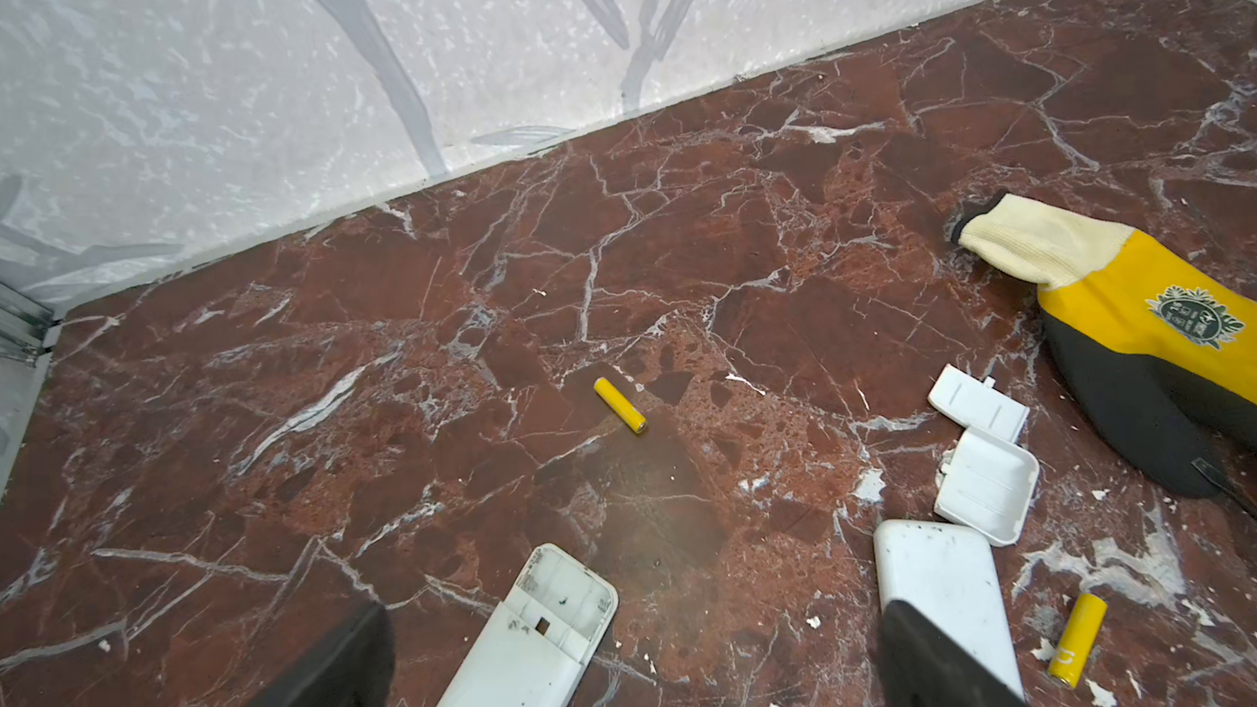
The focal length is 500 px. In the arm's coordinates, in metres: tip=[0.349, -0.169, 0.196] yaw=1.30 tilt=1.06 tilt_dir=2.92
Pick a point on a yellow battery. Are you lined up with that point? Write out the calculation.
Yellow battery: pixel (1084, 625)
Spot straight below the gripper: (665, 681)
Error right in the image ≈ 0.201 m
Error up in the image ≈ 0.016 m
Image right, in the arm's axes = (cos(yaw), sin(yaw)) = (cos(1.30), sin(1.30)) = (0.267, 0.964)
Image up, in the arm's axes = (-sin(yaw), cos(yaw)) = (-0.964, 0.267)
Move = error right × image right + error up × image up = 0.201 × (0.267, 0.964) + 0.016 × (-0.964, 0.267) = (0.038, 0.198) m
Goal = tip + move = (0.349, -0.169) + (0.038, 0.198) = (0.387, 0.029) m
Length of the move = √(0.038² + 0.198²) = 0.202 m
Lined up (within 0.02 m)? 0.202 ≥ 0.02, so no
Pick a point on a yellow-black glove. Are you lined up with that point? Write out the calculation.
Yellow-black glove: pixel (1167, 350)
Spot straight below the gripper: (665, 681)
Error right in the image ≈ 0.287 m
Error up in the image ≈ 0.139 m
Image right, in the arm's axes = (cos(yaw), sin(yaw)) = (cos(1.30), sin(1.30)) = (0.267, 0.964)
Image up, in the arm's axes = (-sin(yaw), cos(yaw)) = (-0.964, 0.267)
Move = error right × image right + error up × image up = 0.287 × (0.267, 0.964) + 0.139 × (-0.964, 0.267) = (-0.057, 0.314) m
Goal = tip + move = (0.349, -0.169) + (-0.057, 0.314) = (0.292, 0.145) m
Length of the move = √((-0.057)² + 0.314²) = 0.319 m
Lined up (within 0.02 m)? 0.319 ≥ 0.02, so no
